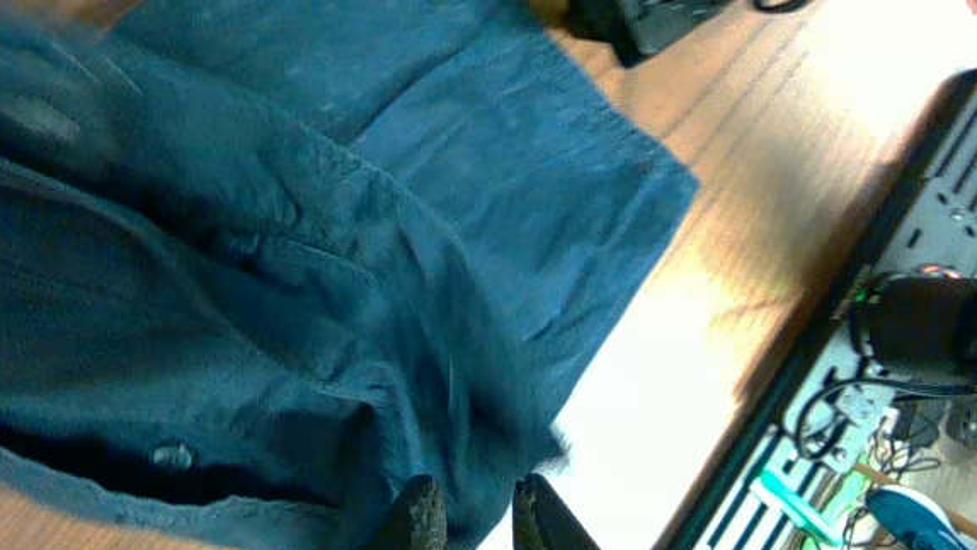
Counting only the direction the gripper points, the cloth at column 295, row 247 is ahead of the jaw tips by 0.180 m.
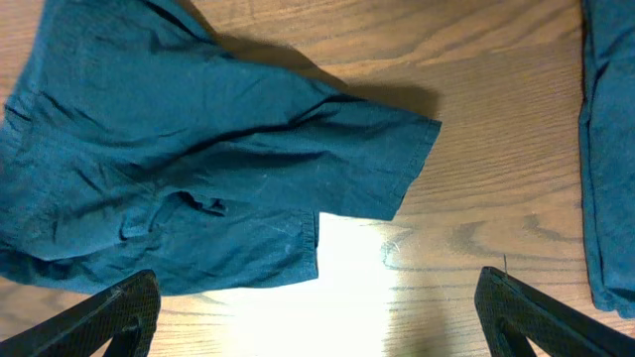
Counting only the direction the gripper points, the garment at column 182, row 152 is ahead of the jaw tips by 0.275 m.
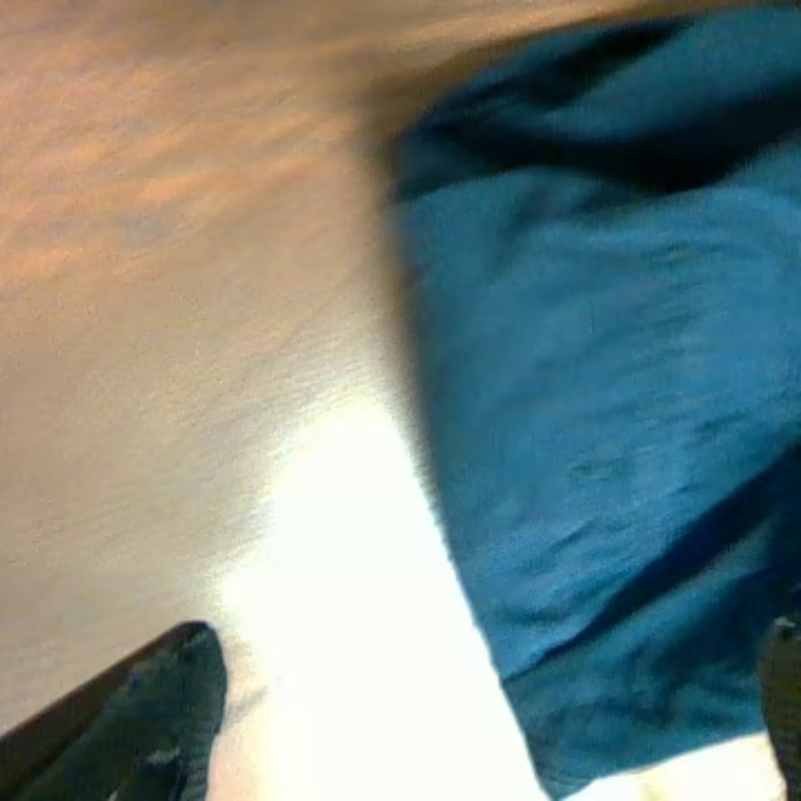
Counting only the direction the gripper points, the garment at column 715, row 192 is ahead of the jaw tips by 0.156 m.
